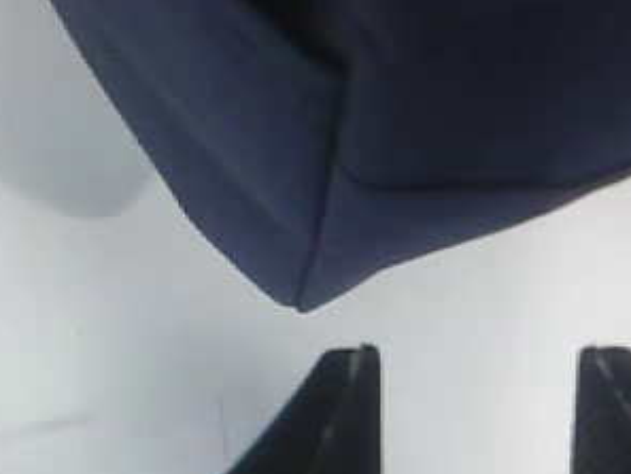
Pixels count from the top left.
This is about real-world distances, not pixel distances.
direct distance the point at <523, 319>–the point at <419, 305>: 3 cm.
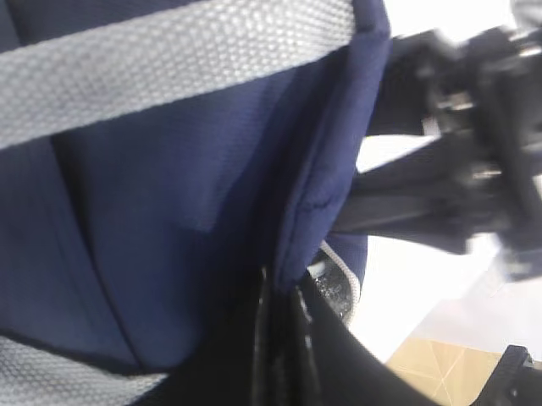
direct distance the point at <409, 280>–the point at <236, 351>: 40 cm.
